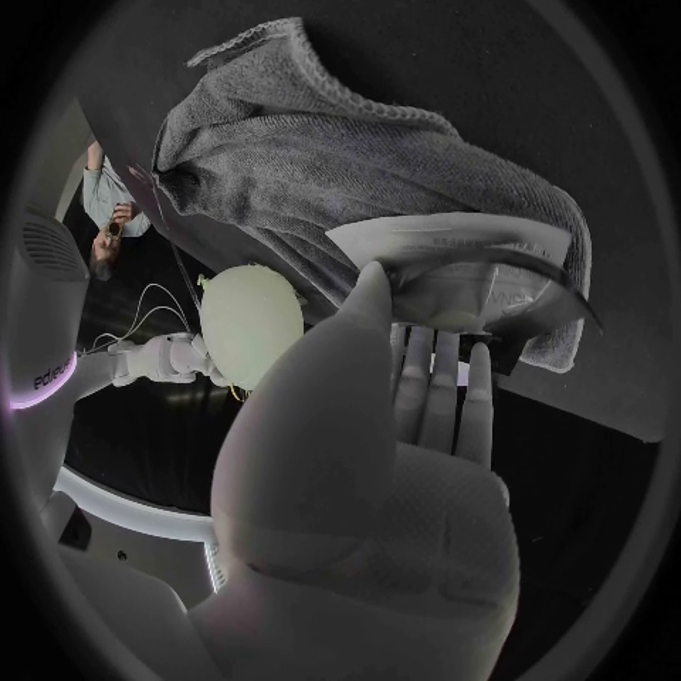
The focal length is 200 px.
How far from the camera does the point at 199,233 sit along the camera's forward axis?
0.286 meters

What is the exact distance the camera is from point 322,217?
11.3 cm

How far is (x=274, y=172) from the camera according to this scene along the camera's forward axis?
85mm

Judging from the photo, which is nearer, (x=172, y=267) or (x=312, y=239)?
(x=312, y=239)

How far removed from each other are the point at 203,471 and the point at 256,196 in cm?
152.6

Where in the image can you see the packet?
(475, 284)

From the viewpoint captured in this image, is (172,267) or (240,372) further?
(172,267)

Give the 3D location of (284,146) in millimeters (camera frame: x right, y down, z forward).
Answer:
(-30, -79, 78)

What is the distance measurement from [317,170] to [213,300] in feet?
0.741

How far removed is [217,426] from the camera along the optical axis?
1.111 metres

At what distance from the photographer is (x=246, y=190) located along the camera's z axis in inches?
4.61

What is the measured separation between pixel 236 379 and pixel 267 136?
10.35 inches

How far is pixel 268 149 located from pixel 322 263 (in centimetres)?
9.3

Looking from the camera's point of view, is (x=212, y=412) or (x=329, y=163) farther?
(x=212, y=412)

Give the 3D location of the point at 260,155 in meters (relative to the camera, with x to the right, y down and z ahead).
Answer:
(-0.045, -0.081, 0.082)

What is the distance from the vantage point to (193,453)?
984 millimetres

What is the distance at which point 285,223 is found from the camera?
0.128 metres

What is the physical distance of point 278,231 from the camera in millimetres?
147
